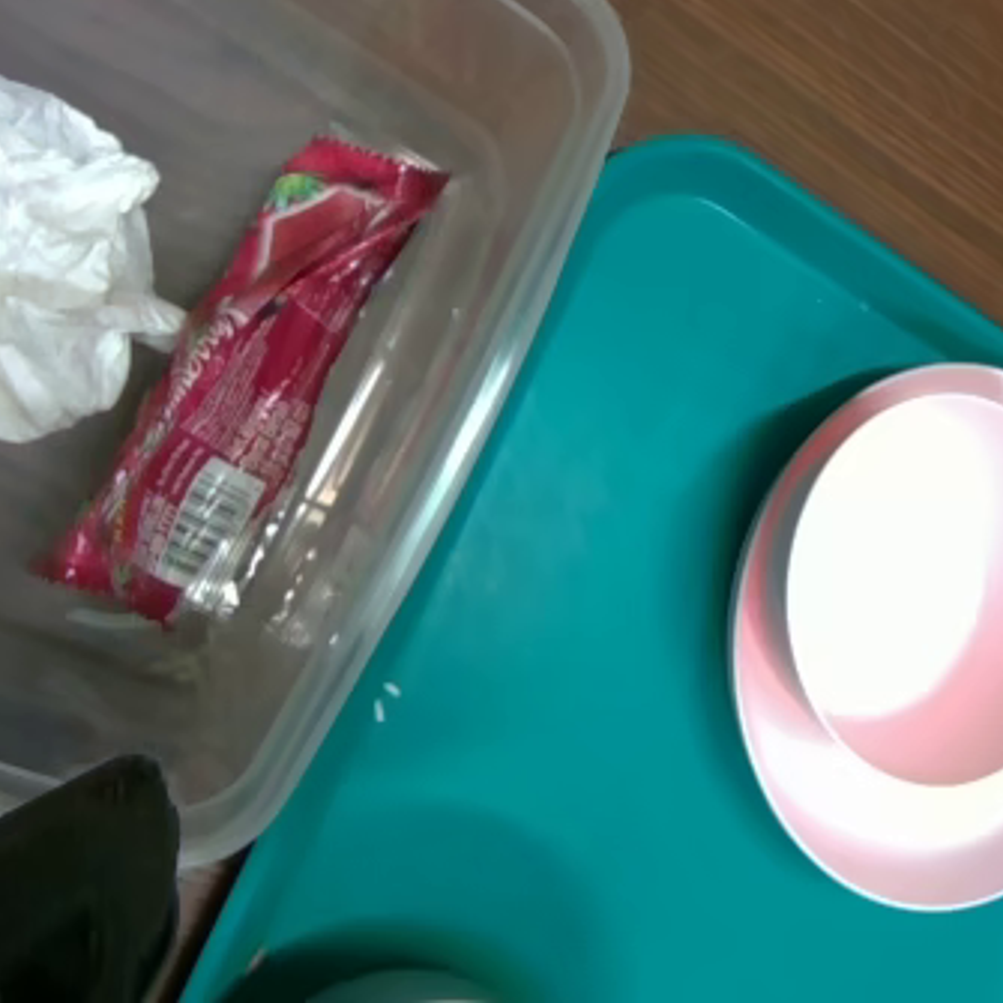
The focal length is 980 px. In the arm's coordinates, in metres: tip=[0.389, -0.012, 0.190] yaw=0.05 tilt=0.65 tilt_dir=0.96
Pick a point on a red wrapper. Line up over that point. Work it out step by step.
Red wrapper: pixel (217, 435)
Spot straight below the gripper: (349, 611)
Error right in the picture ≈ -0.035 m
Error up in the picture ≈ 0.047 m
Picture right, in the arm's axes = (cos(yaw), sin(yaw)) = (cos(0.05), sin(0.05)) = (0.999, 0.050)
Picture up, in the arm's axes = (-sin(yaw), cos(yaw)) = (-0.050, 0.999)
Move = error right × picture right + error up × picture up = -0.035 × (0.999, 0.050) + 0.047 × (-0.050, 0.999) = (-0.037, 0.045) m
New position = tip + move = (0.389, -0.012) + (-0.037, 0.045) = (0.352, 0.033) m
Length of the move = √((-0.037)² + 0.045²) = 0.058 m
Lined up already (within 0.02 m)? 0.058 ≥ 0.02, so no
